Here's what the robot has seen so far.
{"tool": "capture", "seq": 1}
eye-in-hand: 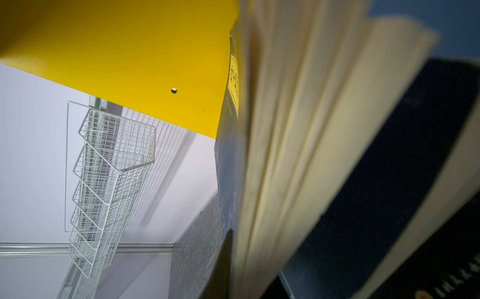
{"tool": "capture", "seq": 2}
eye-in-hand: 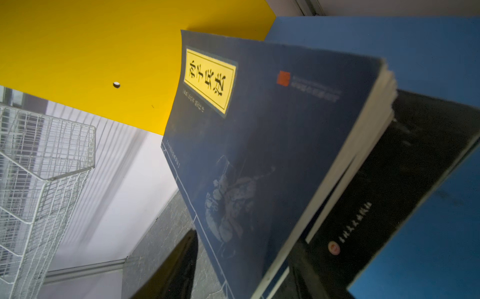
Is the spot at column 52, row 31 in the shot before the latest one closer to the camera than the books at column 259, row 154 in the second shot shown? No.
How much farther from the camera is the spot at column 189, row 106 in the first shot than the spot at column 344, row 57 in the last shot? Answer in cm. 14.1
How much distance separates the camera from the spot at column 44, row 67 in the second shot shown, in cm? 14.5
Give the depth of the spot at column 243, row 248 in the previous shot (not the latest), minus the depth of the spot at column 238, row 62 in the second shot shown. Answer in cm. -4.3
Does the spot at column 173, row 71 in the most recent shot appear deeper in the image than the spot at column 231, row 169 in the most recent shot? Yes.
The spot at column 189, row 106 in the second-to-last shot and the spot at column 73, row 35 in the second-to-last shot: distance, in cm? 11.0
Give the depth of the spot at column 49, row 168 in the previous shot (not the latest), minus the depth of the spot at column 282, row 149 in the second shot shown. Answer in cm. 35.0
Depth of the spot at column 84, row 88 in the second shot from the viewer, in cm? 16.4
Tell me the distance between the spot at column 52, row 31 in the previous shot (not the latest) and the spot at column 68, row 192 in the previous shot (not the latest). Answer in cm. 54.8
